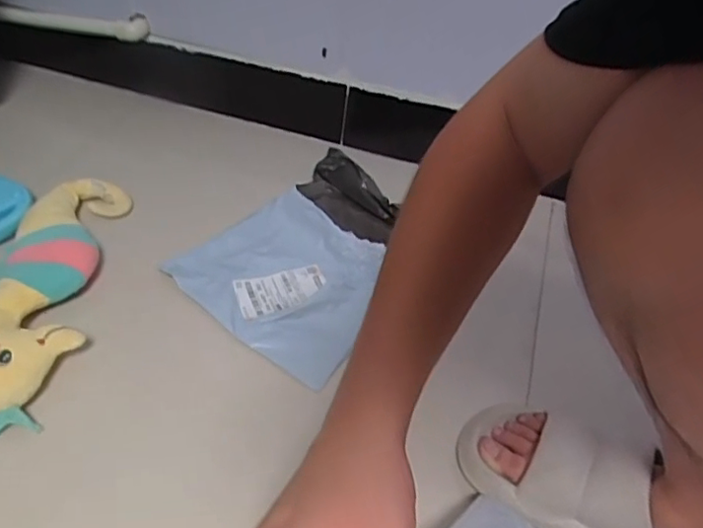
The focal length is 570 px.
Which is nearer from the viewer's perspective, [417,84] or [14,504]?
[14,504]

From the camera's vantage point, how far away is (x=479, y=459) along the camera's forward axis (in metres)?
0.606

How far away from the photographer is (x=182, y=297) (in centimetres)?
74.8

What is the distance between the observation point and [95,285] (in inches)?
28.54

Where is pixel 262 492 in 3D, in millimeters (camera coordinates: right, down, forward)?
(-91, 232, 573)

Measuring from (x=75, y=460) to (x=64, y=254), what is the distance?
11.22 inches

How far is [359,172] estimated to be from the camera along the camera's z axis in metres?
0.959

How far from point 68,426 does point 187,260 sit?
10.94 inches

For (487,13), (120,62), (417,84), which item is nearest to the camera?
(487,13)

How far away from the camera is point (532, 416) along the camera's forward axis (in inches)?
24.83

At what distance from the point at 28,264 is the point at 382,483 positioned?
23.96 inches

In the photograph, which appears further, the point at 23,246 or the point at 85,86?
the point at 85,86

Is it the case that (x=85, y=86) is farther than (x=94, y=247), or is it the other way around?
(x=85, y=86)

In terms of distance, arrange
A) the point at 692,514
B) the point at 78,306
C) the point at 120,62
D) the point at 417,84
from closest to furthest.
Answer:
the point at 692,514 → the point at 78,306 → the point at 417,84 → the point at 120,62

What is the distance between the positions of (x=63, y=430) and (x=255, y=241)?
377mm

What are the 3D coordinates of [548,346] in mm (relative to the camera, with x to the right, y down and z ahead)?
(242, 103, 735)

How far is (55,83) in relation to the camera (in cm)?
122.8

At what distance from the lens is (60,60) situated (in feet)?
3.874

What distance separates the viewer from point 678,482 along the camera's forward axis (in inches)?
18.70

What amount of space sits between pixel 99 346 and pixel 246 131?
0.674m

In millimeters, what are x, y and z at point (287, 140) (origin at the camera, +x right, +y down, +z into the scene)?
(-134, -256, 1171)

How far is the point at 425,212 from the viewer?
371mm

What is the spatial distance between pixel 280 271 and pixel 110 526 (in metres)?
0.391
